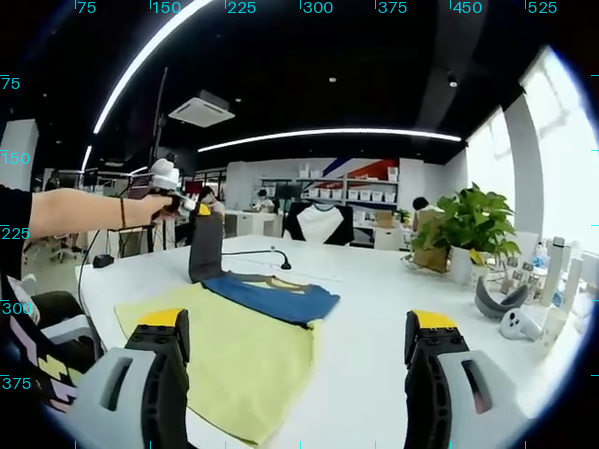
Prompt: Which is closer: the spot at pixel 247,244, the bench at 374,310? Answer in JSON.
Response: {"result": "bench at 374,310"}

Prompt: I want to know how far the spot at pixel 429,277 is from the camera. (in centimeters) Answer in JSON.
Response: {"result_cm": 60.0}

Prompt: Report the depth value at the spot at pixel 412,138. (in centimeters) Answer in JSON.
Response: {"result_cm": 385.2}

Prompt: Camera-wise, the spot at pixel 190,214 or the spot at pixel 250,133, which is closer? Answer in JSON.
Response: {"result": "spot at pixel 190,214"}

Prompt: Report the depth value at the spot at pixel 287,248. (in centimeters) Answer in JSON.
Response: {"result_cm": 102.3}

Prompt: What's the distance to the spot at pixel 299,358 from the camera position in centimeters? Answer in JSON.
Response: {"result_cm": 24.2}

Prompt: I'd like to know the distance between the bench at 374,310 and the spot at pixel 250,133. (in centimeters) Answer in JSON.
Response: {"result_cm": 471.9}

